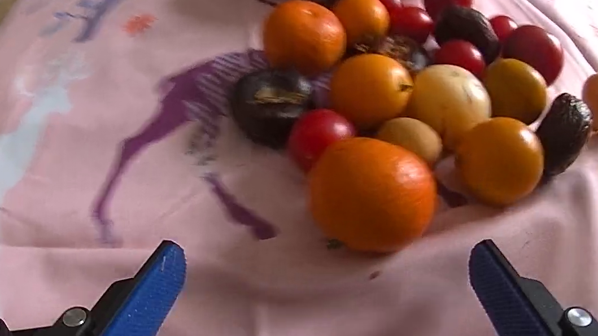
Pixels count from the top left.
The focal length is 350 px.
Seen from the camera, does reaching the big orange @ (370, 190) from its left put the hand between the dark purple fruit @ (267, 100) and the big orange @ (370, 190)?
yes

If this picture were rotated 90 degrees counterclockwise, which of the big orange @ (370, 190) or the dark purple fruit @ (267, 100) would be further left?
the dark purple fruit

